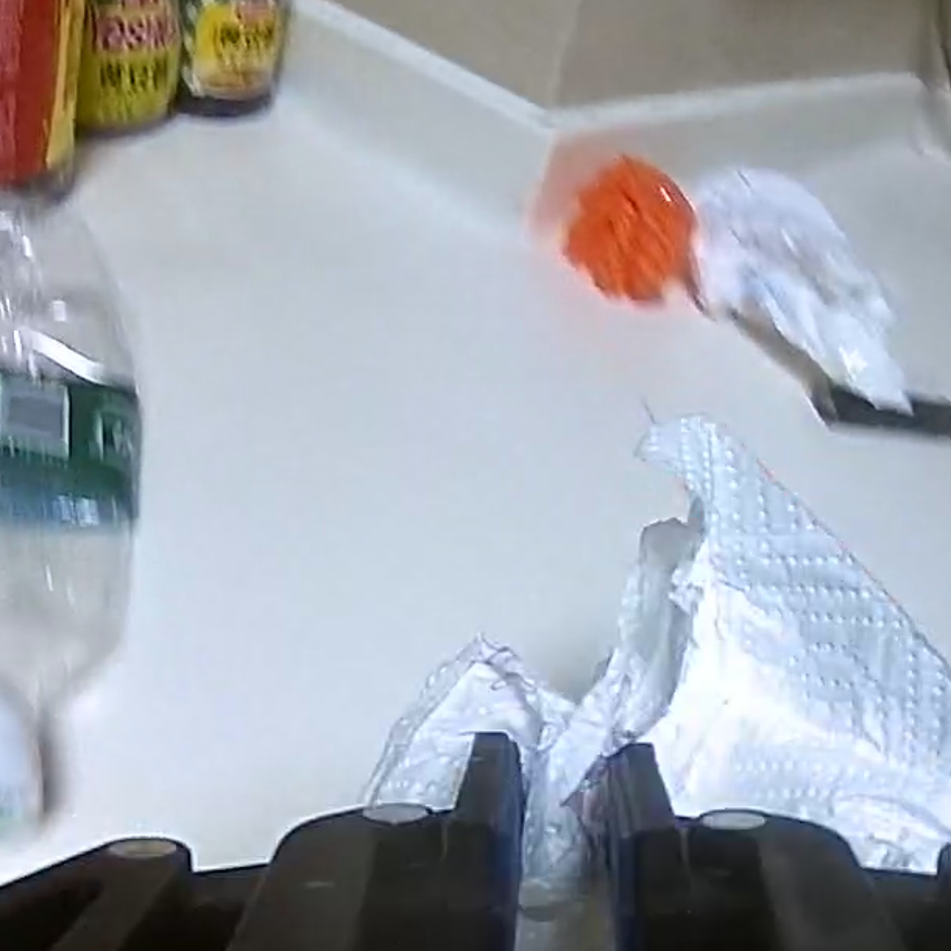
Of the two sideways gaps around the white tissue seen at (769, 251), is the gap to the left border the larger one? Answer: yes
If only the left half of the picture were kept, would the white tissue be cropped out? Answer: yes
